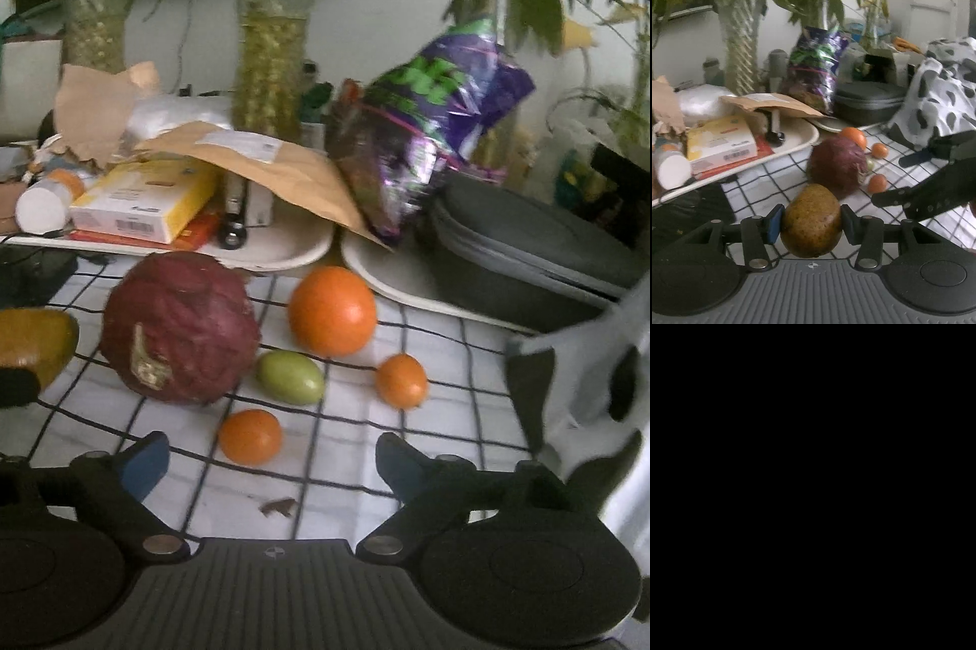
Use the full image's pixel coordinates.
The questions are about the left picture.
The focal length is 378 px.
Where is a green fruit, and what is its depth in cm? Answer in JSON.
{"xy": [289, 376], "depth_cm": 18.6}
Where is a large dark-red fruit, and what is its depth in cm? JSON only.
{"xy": [179, 325], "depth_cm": 15.0}
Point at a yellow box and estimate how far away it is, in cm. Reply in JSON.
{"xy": [143, 202], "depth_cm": 28.5}
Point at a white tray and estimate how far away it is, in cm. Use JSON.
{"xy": [279, 255], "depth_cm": 28.6}
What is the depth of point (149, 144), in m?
0.227
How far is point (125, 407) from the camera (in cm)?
19.0
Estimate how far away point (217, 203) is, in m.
0.326
